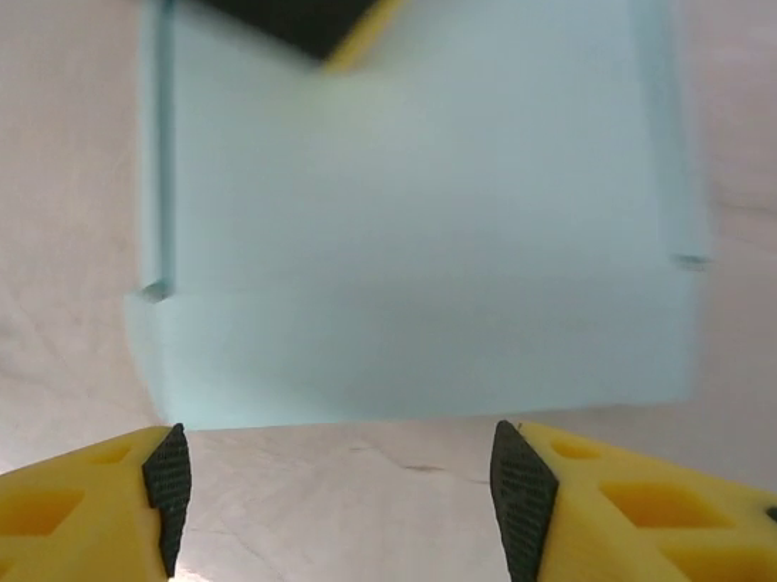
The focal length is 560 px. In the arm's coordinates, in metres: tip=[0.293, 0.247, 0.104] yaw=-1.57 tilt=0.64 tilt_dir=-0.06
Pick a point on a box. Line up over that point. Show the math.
Box: pixel (424, 183)
Where the gripper would land: (326, 398)
Error right in the picture ≈ 0.036 m
Error up in the picture ≈ 0.073 m
Picture right, in the arm's axes = (cos(yaw), sin(yaw)) = (cos(-1.57), sin(-1.57)) = (0.001, -1.000)
Picture up, in the arm's axes = (-sin(yaw), cos(yaw)) = (1.000, 0.001)
Move = error right × picture right + error up × picture up = 0.036 × (0.001, -1.000) + 0.073 × (1.000, 0.001) = (0.073, -0.036) m
Goal = tip + move = (0.293, 0.247) + (0.073, -0.036) = (0.366, 0.211) m
Length of the move = √(0.073² + (-0.036)²) = 0.081 m
Lined up before the move (within 0.02 m)? 0.081 ≥ 0.02, so no
